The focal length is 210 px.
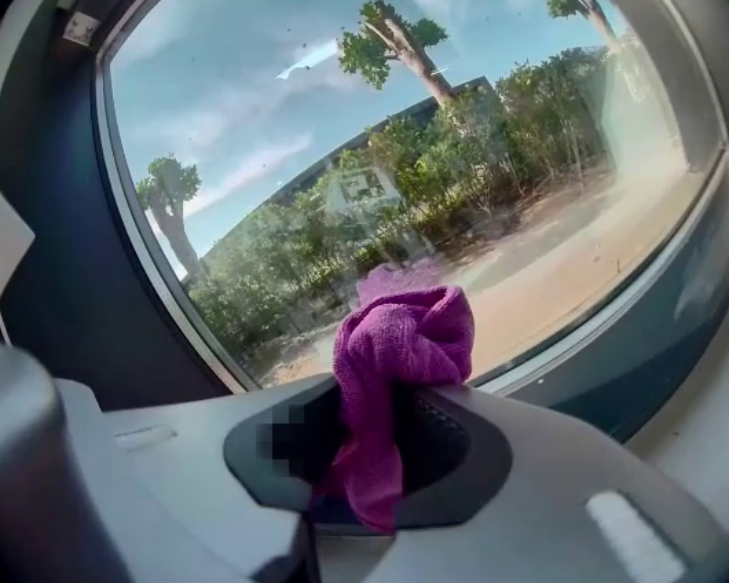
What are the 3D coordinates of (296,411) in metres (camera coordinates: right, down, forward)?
(-0.024, 0.042, 0.067)

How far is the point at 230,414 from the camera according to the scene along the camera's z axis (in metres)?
0.055

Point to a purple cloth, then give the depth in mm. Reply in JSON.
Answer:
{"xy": [399, 348], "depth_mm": 91}

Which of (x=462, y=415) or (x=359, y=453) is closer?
(x=462, y=415)

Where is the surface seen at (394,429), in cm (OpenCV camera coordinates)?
(1.4, 6.9, 9.3)

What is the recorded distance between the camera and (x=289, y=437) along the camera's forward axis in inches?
2.47

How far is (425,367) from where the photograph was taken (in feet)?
0.298

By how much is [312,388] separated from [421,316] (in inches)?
2.31

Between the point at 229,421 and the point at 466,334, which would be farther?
the point at 466,334

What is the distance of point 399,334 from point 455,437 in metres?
0.047

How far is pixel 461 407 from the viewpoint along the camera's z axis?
0.065m

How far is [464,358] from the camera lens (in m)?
0.097

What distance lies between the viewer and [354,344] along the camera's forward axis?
0.093 m

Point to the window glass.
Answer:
(488,134)

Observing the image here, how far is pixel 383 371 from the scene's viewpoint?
9.2cm

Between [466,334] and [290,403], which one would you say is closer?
[290,403]

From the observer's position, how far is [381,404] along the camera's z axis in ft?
0.298

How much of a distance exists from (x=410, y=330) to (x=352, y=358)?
29 millimetres
